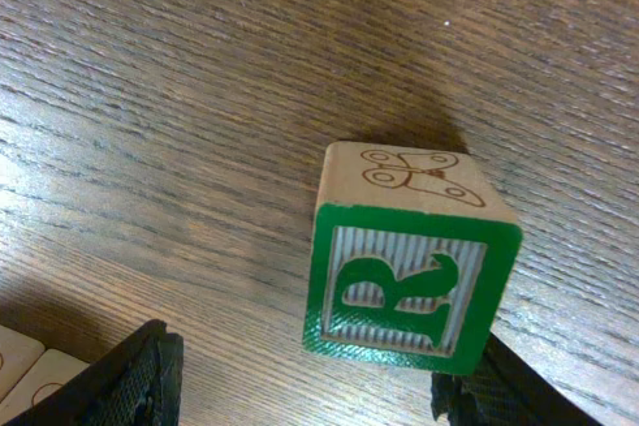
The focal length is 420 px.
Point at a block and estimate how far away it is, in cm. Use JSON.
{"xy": [419, 232], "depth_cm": 6.1}
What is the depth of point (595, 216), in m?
0.088
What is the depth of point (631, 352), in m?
0.100
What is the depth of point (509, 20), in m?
0.075
